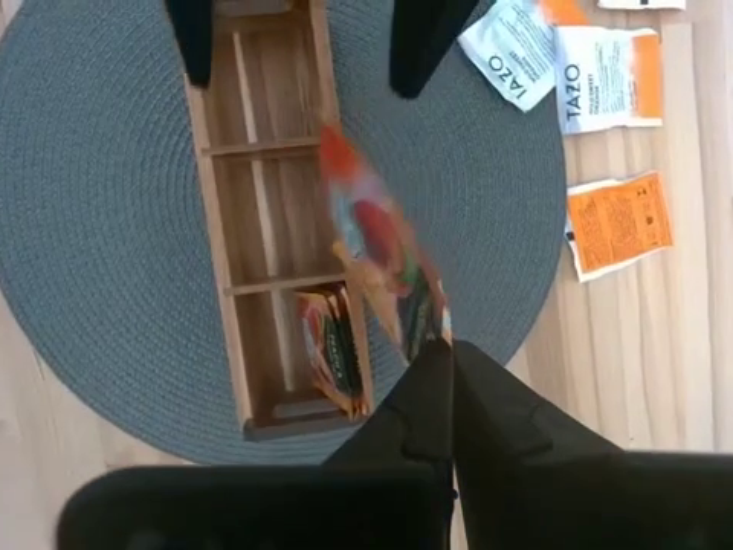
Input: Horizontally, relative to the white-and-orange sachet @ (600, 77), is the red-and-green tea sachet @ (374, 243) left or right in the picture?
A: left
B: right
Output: A
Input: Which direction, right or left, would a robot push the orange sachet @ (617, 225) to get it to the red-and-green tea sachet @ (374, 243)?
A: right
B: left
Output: B
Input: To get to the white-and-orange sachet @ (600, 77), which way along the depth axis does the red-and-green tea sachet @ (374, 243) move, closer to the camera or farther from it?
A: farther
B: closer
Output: A
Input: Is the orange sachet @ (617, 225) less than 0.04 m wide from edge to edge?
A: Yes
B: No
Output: B
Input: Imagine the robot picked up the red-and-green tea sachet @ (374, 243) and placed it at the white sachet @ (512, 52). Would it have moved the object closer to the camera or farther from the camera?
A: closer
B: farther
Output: B
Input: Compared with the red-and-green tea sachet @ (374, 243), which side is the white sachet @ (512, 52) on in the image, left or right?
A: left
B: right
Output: B
